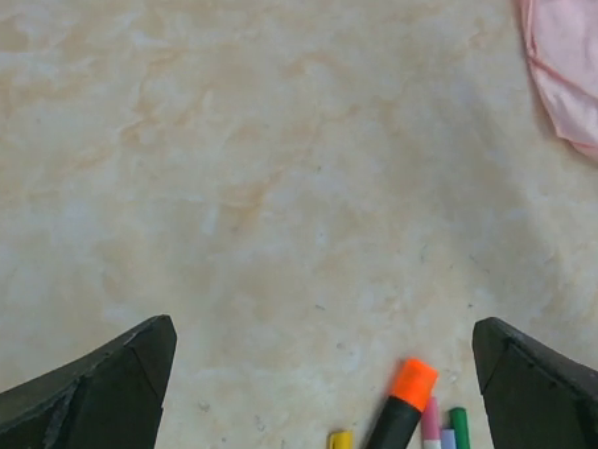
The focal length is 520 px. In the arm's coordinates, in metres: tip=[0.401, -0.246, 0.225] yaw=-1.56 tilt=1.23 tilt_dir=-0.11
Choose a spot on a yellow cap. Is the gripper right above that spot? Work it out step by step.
Yellow cap: at (343, 439)
Where the gripper would land: (223, 395)
Gap right in the picture ≈ 0.082 m
Gap up in the picture ≈ -0.026 m
Picture right, in the arm's axes = (cos(yaw), sin(yaw)) = (cos(-1.56), sin(-1.56)) = (0.011, -1.000)
Picture up, in the arm's axes = (-sin(yaw), cos(yaw)) = (1.000, 0.011)
Move = gap right * picture right + gap up * picture up = 0.082 * (0.011, -1.000) + (-0.026) * (1.000, 0.011) = (-0.025, -0.082) m
Target = tip + move = (0.401, -0.246) + (-0.025, -0.082) = (0.376, -0.328) m
Length of the move = sqrt((-0.025)^2 + (-0.082)^2) = 0.086 m
Lined up (within 0.02 m)? 0.086 >= 0.02, so no
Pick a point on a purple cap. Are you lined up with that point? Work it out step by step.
Purple cap: at (449, 436)
Where the gripper would land: (223, 395)
Gap right in the picture ≈ 0.165 m
Gap up in the picture ≈ -0.024 m
Picture right, in the arm's axes = (cos(yaw), sin(yaw)) = (cos(-1.56), sin(-1.56)) = (0.011, -1.000)
Picture up, in the arm's axes = (-sin(yaw), cos(yaw)) = (1.000, 0.011)
Move = gap right * picture right + gap up * picture up = 0.165 * (0.011, -1.000) + (-0.024) * (1.000, 0.011) = (-0.022, -0.165) m
Target = tip + move = (0.401, -0.246) + (-0.022, -0.165) = (0.379, -0.411) m
Length of the move = sqrt((-0.022)^2 + (-0.165)^2) = 0.166 m
Lined up (within 0.02 m)? 0.166 >= 0.02, so no
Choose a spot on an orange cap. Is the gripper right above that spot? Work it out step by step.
Orange cap: at (413, 383)
Where the gripper would land: (223, 395)
Gap right in the picture ≈ 0.133 m
Gap up in the picture ≈ 0.013 m
Picture right, in the arm's axes = (cos(yaw), sin(yaw)) = (cos(-1.56), sin(-1.56)) = (0.011, -1.000)
Picture up, in the arm's axes = (-sin(yaw), cos(yaw)) = (1.000, 0.011)
Move = gap right * picture right + gap up * picture up = 0.133 * (0.011, -1.000) + 0.013 * (1.000, 0.011) = (0.014, -0.133) m
Target = tip + move = (0.401, -0.246) + (0.014, -0.133) = (0.415, -0.379) m
Length of the move = sqrt(0.014^2 + (-0.133)^2) = 0.134 m
Lined up (within 0.02 m)? 0.134 >= 0.02, so no
